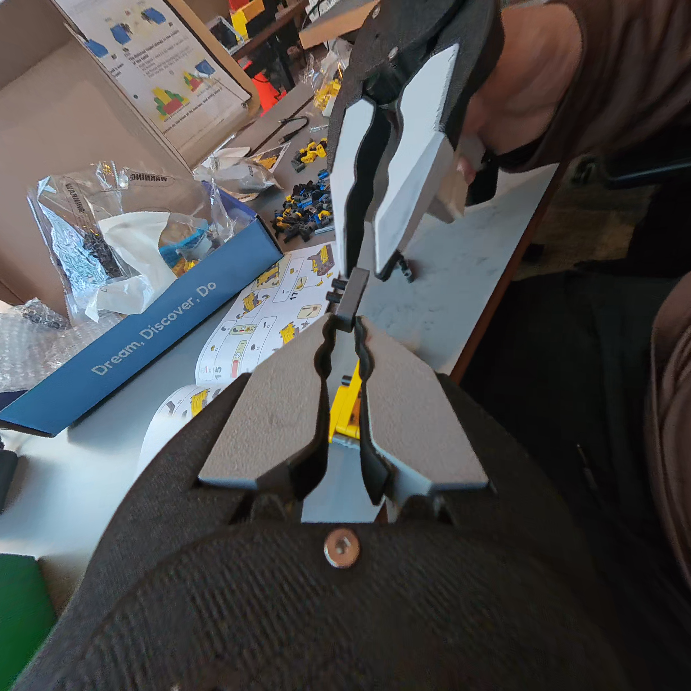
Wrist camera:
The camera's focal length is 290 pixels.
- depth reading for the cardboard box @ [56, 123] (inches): 16
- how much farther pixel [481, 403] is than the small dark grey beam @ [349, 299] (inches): 6
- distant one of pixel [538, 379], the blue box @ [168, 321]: blue box @ [168, 321]
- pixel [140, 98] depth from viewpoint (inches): 19
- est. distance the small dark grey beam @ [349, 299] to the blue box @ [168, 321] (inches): 10
